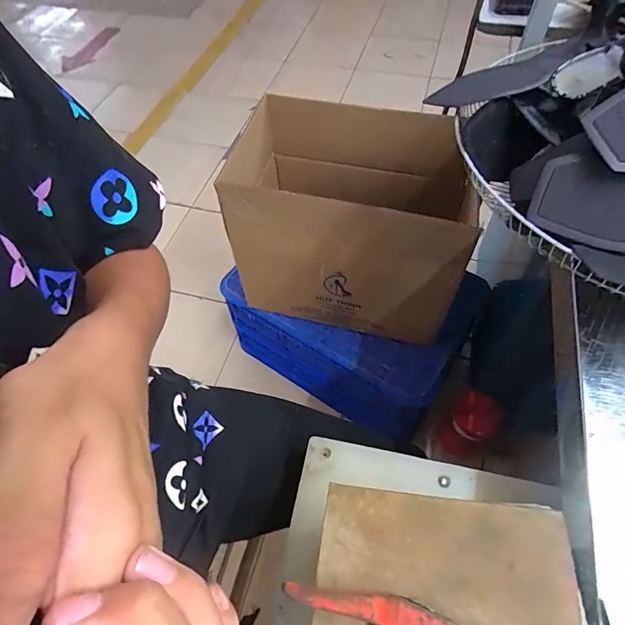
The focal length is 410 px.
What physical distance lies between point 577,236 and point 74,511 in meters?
0.378

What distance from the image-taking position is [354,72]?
86.88 inches

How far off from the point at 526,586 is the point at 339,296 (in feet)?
2.107

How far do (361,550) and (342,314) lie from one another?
0.659 m

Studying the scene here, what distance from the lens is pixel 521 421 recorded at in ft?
3.198

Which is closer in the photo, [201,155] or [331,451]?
[331,451]

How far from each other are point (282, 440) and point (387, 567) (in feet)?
0.854

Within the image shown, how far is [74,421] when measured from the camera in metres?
0.133

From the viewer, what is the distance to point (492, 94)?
411mm

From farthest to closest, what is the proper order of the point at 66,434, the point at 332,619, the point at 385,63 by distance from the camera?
the point at 385,63, the point at 332,619, the point at 66,434

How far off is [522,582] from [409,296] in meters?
0.609

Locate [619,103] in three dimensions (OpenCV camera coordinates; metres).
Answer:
(0.241, -0.164, 0.323)

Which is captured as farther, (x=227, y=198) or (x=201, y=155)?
(x=201, y=155)

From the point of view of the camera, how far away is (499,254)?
4.358 feet

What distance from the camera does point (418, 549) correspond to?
254mm

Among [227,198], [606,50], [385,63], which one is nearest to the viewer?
[606,50]

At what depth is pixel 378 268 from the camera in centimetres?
75.5

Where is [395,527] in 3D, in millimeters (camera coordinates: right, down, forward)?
(53, 137, 262)

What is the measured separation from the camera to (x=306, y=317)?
3.105 ft

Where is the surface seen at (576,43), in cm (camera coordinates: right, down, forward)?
(29.6, -30.2, 46.2)

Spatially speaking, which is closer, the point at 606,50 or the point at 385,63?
the point at 606,50

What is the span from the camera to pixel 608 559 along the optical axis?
28.3 centimetres

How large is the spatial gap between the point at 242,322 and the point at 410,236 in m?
0.573
